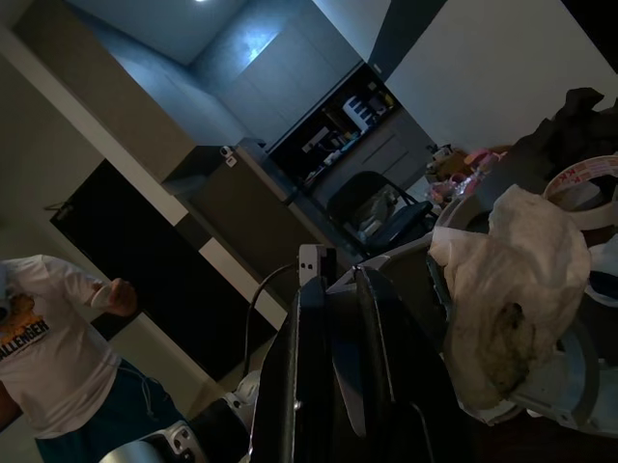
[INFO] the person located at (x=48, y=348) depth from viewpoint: 1227 mm
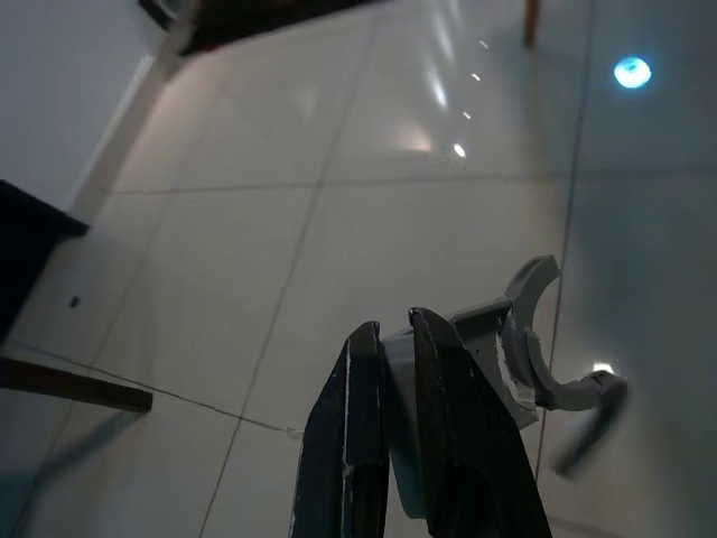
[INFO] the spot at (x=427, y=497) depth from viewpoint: 70 mm
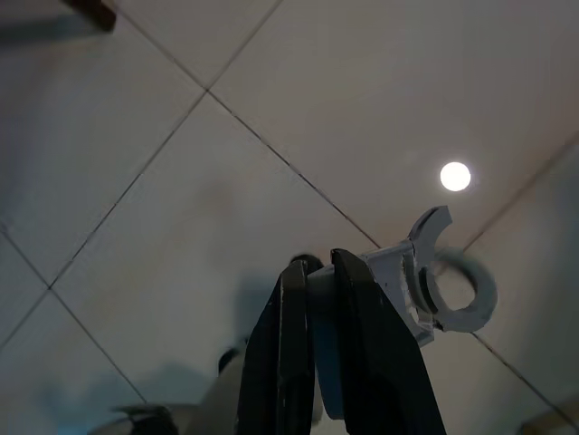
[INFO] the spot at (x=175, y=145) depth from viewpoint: 688 mm
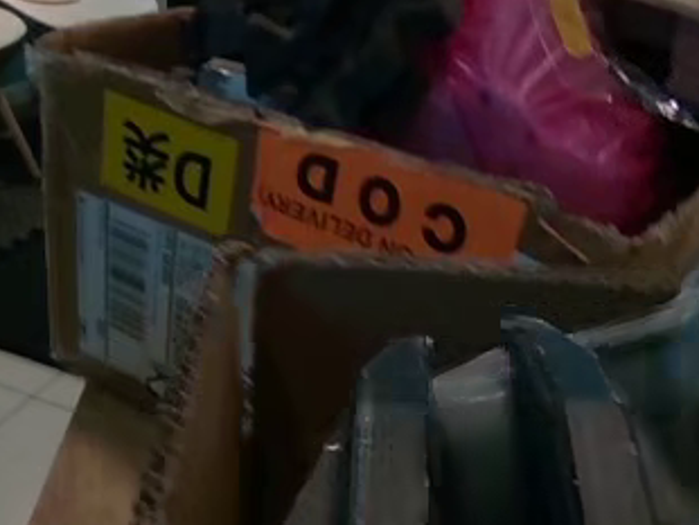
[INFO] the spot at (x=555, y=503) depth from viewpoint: 74 mm
